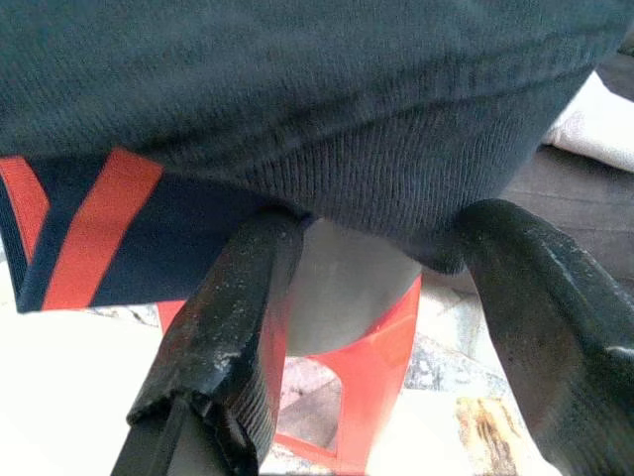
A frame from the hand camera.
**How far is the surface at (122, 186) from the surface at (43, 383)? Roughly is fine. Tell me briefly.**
Estimated: 32 inches.

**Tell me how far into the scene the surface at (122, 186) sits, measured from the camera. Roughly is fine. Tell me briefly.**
About 3 inches.

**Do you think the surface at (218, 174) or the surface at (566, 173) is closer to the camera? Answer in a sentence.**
It looks like the surface at (218, 174) is nearer.

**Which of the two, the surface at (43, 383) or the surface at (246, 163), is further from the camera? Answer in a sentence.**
That's the surface at (43, 383).

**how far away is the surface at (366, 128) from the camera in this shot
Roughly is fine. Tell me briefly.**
Roughly 3 inches.

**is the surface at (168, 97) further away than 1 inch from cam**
yes

